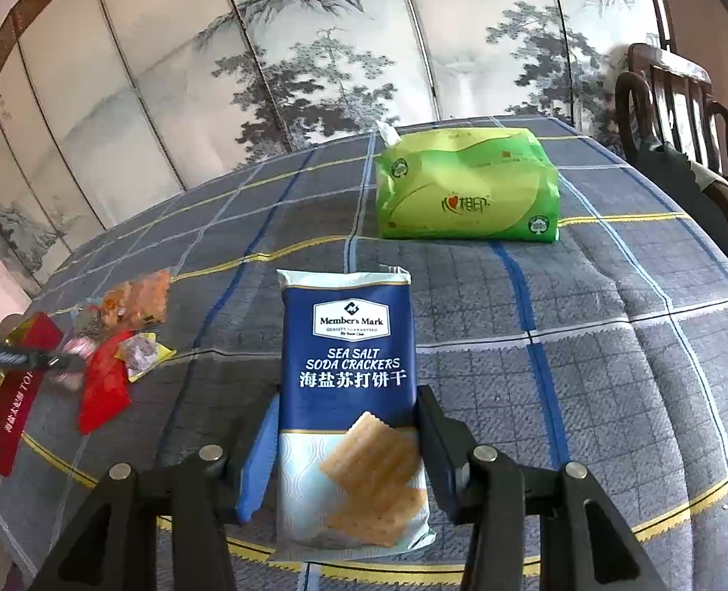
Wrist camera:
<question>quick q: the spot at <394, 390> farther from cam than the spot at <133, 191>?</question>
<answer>no</answer>
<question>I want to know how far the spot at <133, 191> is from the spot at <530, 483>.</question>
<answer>145.9 centimeters</answer>
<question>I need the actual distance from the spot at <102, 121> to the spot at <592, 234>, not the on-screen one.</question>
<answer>145.7 centimeters</answer>
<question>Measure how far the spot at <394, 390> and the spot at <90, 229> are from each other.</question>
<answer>169.3 centimeters</answer>
